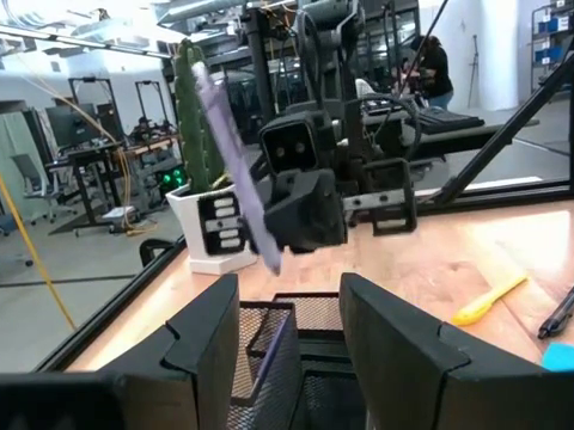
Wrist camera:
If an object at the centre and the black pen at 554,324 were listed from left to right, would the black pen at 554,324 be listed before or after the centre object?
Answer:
after
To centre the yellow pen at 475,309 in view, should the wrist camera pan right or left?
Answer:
right
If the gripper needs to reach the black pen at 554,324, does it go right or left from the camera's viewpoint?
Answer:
right
